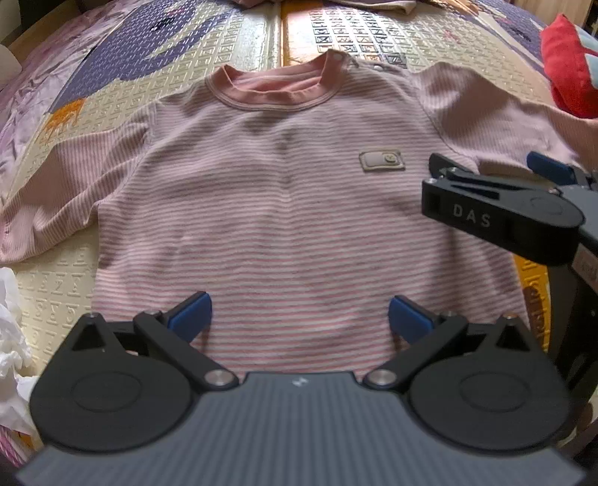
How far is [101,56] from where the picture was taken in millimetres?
331

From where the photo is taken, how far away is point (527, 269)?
148 millimetres

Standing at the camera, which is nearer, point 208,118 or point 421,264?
point 421,264

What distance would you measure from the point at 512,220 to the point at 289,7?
1.470 ft

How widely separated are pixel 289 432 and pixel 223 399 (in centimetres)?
1.7

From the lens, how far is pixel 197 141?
0.672 ft

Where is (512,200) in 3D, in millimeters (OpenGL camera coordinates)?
(95, 14, -97)

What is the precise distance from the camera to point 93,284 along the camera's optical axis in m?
0.163

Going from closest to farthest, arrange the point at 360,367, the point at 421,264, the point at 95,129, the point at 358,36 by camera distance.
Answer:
1. the point at 360,367
2. the point at 421,264
3. the point at 95,129
4. the point at 358,36

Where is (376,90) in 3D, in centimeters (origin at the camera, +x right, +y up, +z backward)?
(6.7, 12.5, -21.6)

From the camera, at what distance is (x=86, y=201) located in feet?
0.595

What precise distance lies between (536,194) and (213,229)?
0.187 meters

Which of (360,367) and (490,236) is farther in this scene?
(360,367)

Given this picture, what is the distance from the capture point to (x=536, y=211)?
0.281 ft

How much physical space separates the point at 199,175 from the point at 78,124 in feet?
0.775

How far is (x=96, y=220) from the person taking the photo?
0.595 ft

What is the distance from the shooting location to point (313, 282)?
0.159m

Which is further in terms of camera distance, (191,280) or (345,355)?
(191,280)

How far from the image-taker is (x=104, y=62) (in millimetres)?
313

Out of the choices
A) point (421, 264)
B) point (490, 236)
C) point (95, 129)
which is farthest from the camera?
point (95, 129)

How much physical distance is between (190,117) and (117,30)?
490 millimetres

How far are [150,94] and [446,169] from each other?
0.981 ft

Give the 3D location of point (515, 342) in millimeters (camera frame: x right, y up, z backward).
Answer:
(75, -38, -69)
